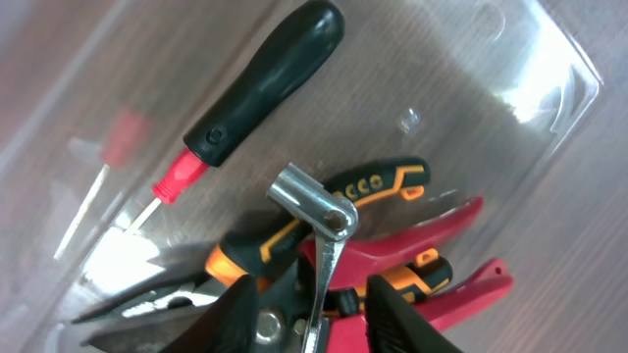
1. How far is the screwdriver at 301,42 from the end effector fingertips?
It measures 86 mm.
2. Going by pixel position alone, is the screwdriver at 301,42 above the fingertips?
Yes.
